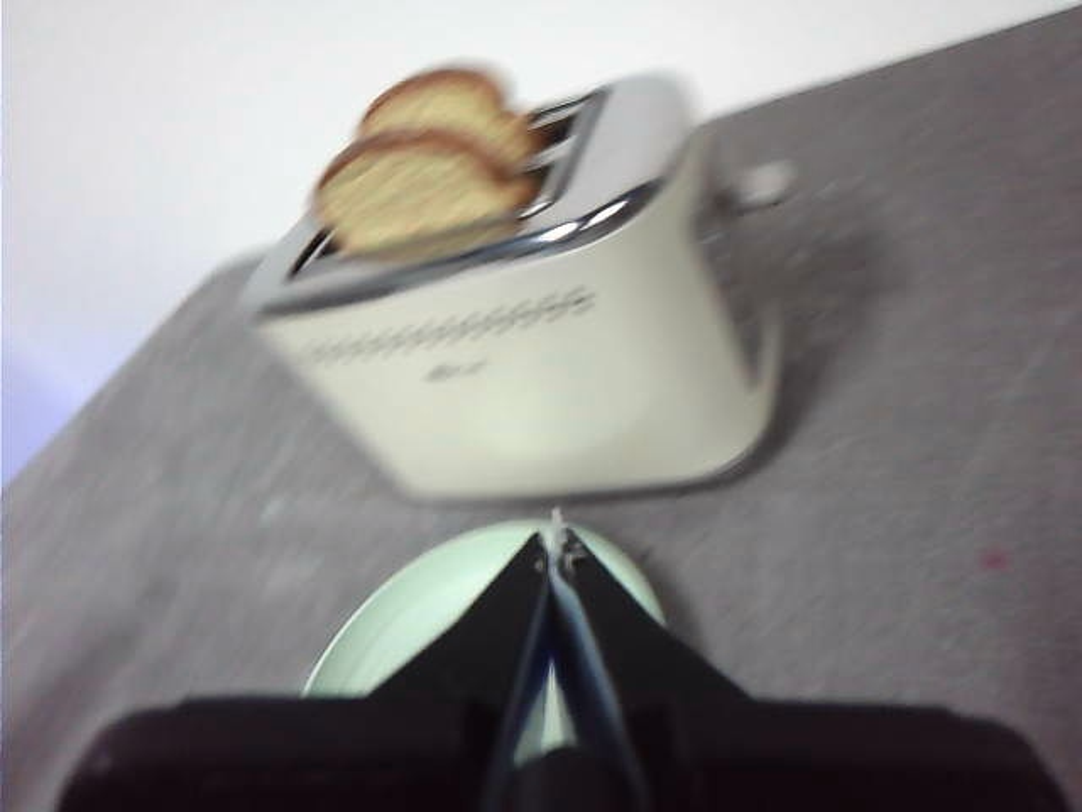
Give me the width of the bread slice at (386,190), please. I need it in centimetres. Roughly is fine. It measures about 4 cm.
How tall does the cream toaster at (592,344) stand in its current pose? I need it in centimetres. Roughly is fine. Its top is 18 cm up.
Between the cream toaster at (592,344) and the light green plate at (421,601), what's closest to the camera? The closer one is the cream toaster.
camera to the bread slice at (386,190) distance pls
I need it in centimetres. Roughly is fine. About 34 cm from the camera.
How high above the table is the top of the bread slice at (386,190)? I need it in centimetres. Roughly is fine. It reaches 22 cm.
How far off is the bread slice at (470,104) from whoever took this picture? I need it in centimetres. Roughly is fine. Its depth is about 38 cm.
